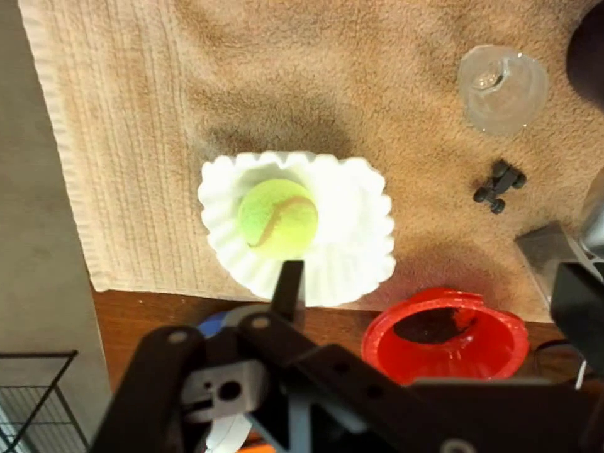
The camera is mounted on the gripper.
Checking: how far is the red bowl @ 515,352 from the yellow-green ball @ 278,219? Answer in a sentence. The real-world distance between the red bowl @ 515,352 and the yellow-green ball @ 278,219 is approximately 0.249 m.
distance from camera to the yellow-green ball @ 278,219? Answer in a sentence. In this image, the depth of the yellow-green ball @ 278,219 is roughly 0.343 m.
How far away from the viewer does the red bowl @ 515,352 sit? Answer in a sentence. The red bowl @ 515,352 appears at a camera distance of 0.403 m.
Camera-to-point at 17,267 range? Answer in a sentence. In camera coordinates, the point at 17,267 has a depth of 1.504 m.
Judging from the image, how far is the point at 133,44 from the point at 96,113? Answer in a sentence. The real-world distance between the point at 133,44 and the point at 96,113 is approximately 0.064 m.
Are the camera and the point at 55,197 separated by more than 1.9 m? no
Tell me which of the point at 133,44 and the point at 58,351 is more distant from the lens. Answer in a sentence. As for the point at 133,44 and the point at 58,351, the farther away is the point at 58,351.
